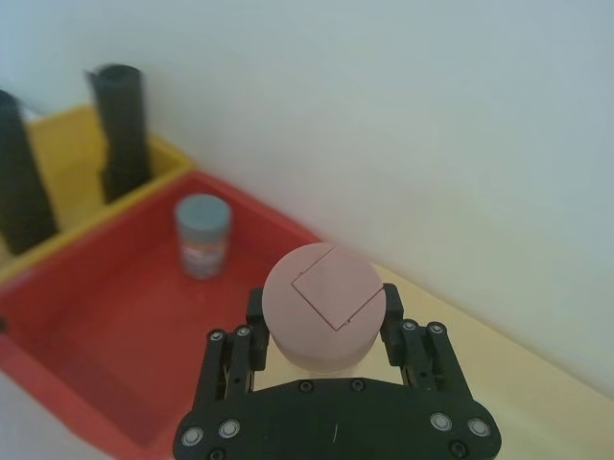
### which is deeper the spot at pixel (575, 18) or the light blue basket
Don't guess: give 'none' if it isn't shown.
none

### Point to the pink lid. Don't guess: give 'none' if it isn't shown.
(324, 302)

